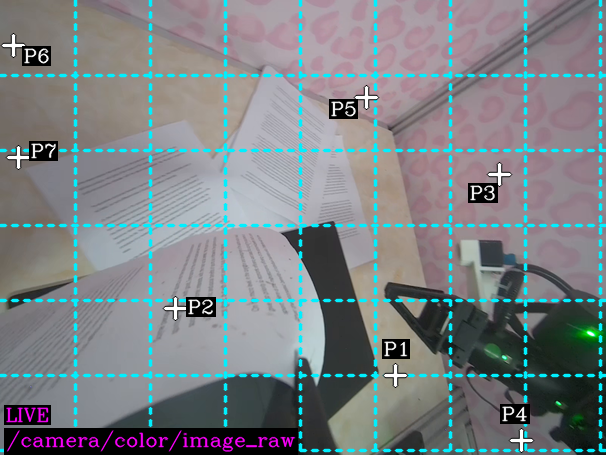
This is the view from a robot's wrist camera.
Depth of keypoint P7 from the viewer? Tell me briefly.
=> About 27.9 cm.
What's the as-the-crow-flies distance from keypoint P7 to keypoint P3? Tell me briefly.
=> Just about 88.5 cm.
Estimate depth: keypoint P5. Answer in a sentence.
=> It's about 70.2 cm away.
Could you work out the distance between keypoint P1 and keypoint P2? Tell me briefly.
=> approx 57.7 cm
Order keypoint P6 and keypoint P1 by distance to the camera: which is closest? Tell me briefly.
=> Keypoint P6, it seems.
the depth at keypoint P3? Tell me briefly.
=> 64.0 cm, roughly.
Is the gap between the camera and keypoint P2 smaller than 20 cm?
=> Yes.
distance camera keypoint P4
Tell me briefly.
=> Around 60.0 cm.
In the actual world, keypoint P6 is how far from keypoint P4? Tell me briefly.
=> Around 112.3 cm.
